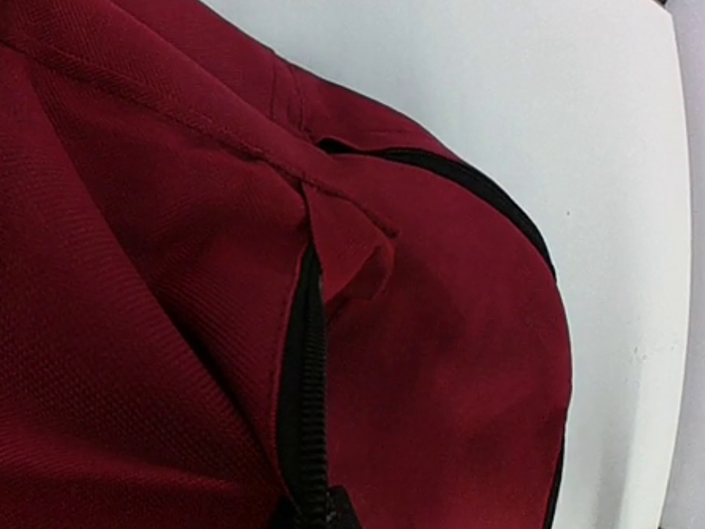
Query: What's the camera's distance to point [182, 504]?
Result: 12.2 centimetres or so.
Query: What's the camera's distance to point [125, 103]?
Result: 16.3 centimetres or so.
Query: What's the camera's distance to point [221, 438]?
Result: 12.4 centimetres or so.
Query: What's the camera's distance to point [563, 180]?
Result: 41.1 centimetres or so.
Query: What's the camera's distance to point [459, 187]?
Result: 22.9 centimetres or so.
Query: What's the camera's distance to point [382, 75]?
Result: 30.7 centimetres or so.
